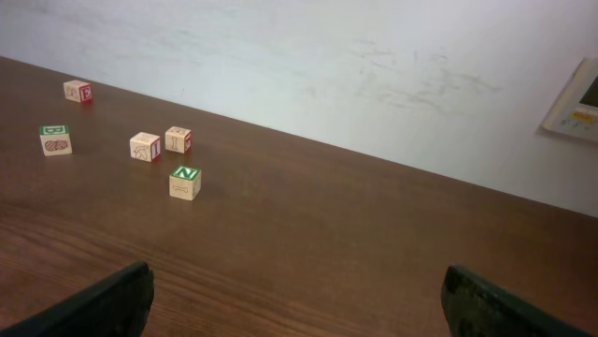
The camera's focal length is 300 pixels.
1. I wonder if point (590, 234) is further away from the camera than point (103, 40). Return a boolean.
false
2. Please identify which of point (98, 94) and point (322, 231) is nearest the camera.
Of point (98, 94) and point (322, 231), the camera is closer to point (322, 231).
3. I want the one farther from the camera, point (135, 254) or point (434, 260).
Between point (135, 254) and point (434, 260), the one lying at greater depth is point (434, 260).
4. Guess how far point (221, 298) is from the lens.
Looking through the camera, point (221, 298) is about 277 mm away.
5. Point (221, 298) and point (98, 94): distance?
Point (98, 94) lies at a distance from point (221, 298) of about 546 mm.
